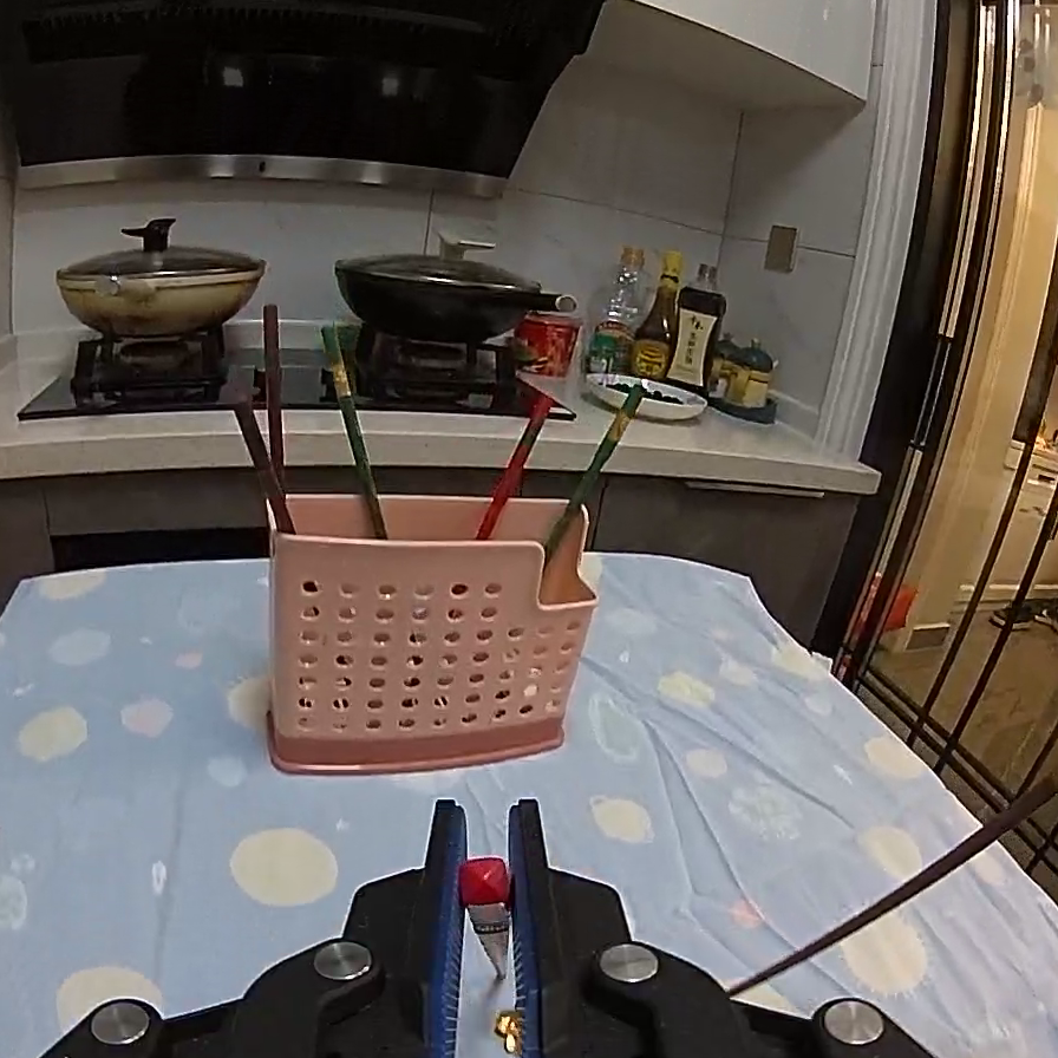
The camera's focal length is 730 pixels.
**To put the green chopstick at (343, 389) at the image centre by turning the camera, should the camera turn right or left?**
left

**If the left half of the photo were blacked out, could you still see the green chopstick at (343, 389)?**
no

